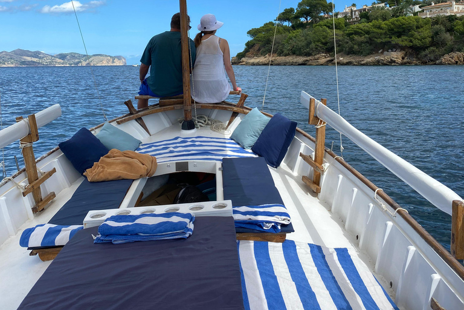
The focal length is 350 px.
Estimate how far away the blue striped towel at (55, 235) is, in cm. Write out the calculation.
Edge pixels: (21, 235), (82, 228)
Real size ≈ 36.3 cm
Apparent size = √((82 - 21)² + (235 - 228)²) = 61 px
Depth = focal length · real size / apparent size = 350 · 36.3 / 61 = 208.3 cm
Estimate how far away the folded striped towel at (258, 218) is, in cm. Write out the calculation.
Edge pixels: (234, 220), (290, 217)
Real size ≈ 35.1 cm
Apparent size = √((290 - 234)² + (220 - 217)²) = 56 px
Depth = focal length · real size / apparent size = 350 · 35.1 / 56 = 219.4 cm
